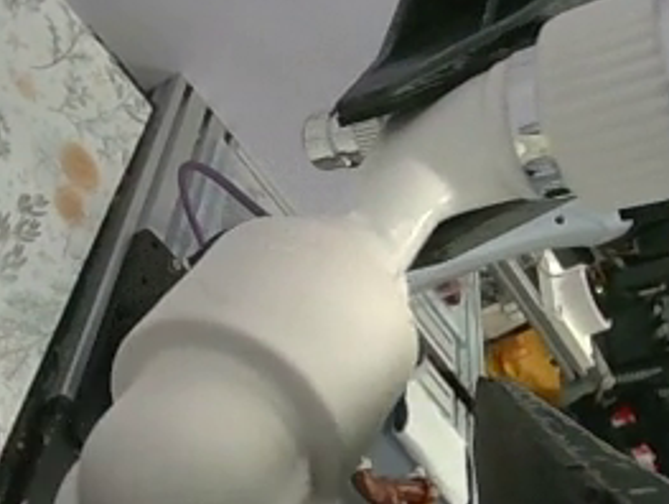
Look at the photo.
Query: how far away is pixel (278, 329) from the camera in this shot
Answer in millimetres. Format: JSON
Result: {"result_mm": 136}
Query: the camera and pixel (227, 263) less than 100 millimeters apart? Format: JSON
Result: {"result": false}
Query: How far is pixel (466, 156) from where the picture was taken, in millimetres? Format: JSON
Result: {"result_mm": 190}
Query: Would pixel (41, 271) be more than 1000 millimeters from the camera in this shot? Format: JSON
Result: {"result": false}
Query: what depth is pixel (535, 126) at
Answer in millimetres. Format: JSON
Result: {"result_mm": 185}
